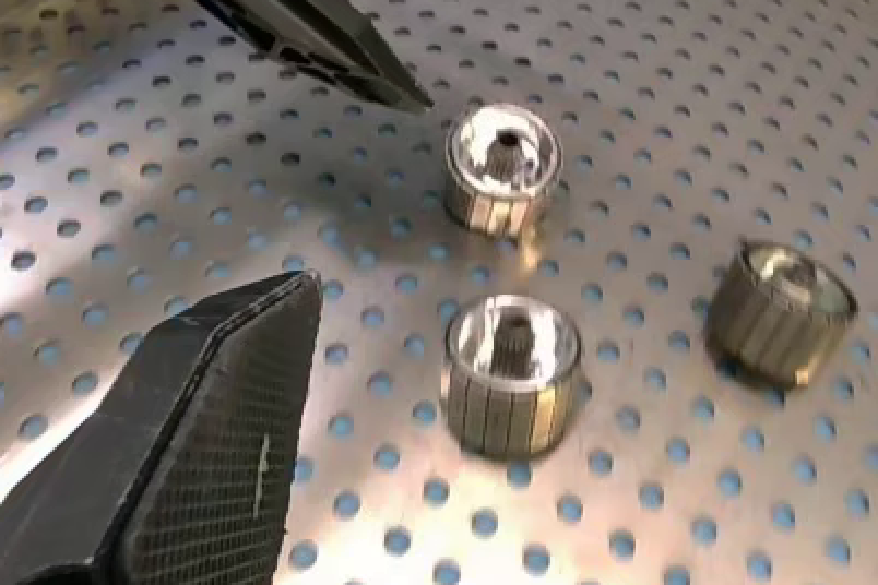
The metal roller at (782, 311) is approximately 3.5 cm in width.
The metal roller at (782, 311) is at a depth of 23.0 cm.
